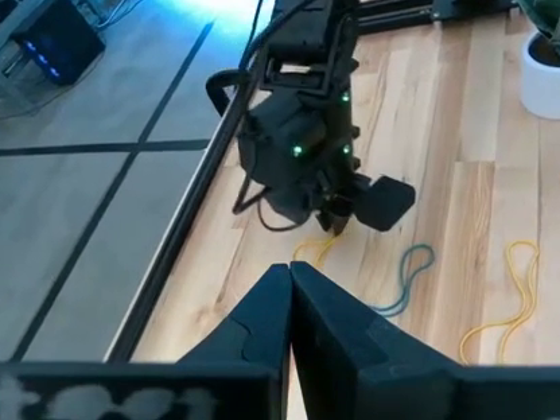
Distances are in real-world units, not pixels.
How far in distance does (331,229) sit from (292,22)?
26.1 centimetres

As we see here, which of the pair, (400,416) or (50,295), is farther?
(50,295)

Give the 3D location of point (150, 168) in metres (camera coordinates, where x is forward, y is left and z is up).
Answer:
(2.242, 0.681, 0.215)

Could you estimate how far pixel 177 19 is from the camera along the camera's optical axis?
10.604 ft

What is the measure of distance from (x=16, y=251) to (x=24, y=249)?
0.067 metres

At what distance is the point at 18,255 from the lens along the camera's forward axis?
87.61 inches

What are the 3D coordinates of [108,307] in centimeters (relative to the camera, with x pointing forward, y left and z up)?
(175.9, 71.0, -40.3)

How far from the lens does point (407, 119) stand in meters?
0.628

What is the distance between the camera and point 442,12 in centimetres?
69.8

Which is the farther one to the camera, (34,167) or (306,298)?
(34,167)

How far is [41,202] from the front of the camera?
8.026 ft

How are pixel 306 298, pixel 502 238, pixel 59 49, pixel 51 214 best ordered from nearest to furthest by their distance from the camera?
pixel 306 298 → pixel 502 238 → pixel 51 214 → pixel 59 49

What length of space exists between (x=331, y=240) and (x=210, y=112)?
1.931m

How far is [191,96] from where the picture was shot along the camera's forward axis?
251.3 cm

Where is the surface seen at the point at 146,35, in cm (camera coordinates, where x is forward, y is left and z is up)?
(327.2, 103.2, 134.1)

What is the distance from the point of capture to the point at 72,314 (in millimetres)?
1814

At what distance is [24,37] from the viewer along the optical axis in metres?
2.925

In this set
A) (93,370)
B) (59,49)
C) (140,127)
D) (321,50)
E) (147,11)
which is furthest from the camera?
(147,11)

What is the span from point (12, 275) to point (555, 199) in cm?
236.9

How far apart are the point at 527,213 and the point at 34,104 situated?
3655 mm

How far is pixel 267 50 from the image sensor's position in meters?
0.409

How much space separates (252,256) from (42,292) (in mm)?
1785

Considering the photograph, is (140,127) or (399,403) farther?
(140,127)
